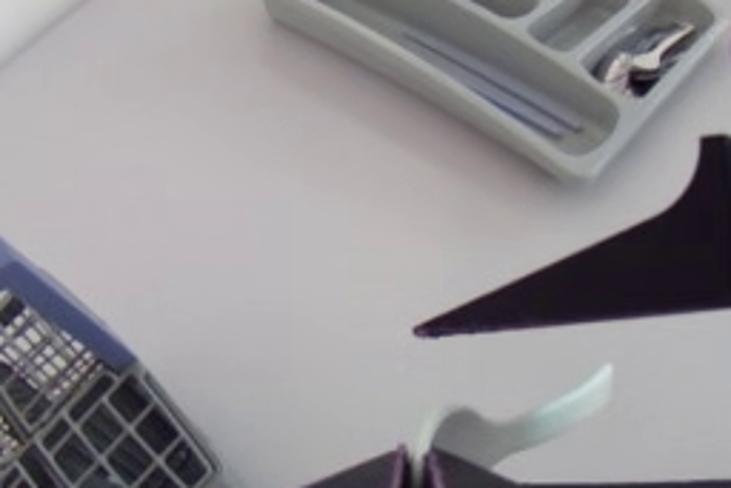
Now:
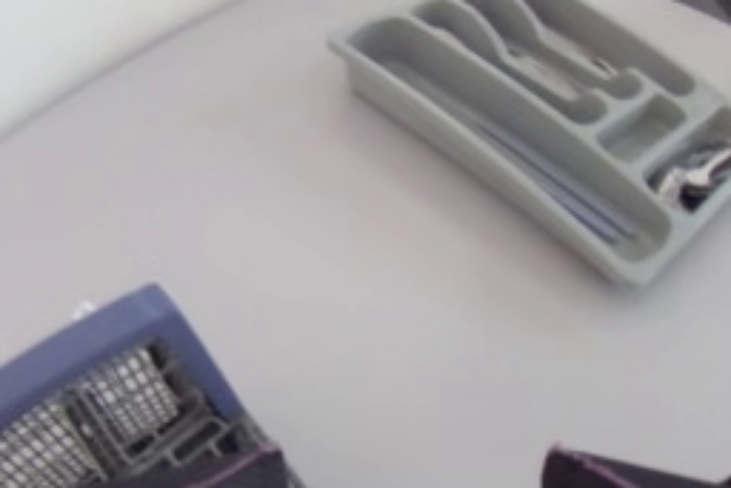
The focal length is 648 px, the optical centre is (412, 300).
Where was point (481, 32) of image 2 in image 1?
out of view
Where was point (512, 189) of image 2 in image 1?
[442, 95]
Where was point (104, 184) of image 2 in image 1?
[30, 154]
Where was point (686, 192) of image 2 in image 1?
[635, 77]
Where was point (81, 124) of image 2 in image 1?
[7, 99]
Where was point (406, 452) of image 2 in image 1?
[345, 385]
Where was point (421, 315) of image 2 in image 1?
[352, 238]
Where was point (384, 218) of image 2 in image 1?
[309, 143]
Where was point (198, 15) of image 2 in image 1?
out of view
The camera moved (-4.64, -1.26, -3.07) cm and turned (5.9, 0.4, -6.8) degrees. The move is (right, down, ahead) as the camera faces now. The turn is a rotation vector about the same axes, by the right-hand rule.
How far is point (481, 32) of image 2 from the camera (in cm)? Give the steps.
Same point in image 1: out of view, so can't triangulate
Estimated depth ≈ 61.2 cm
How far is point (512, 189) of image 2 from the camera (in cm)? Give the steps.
Same point in image 1: (442, 95)
Lens distortion: too large to triangulate
Estimated depth ≈ 51.0 cm
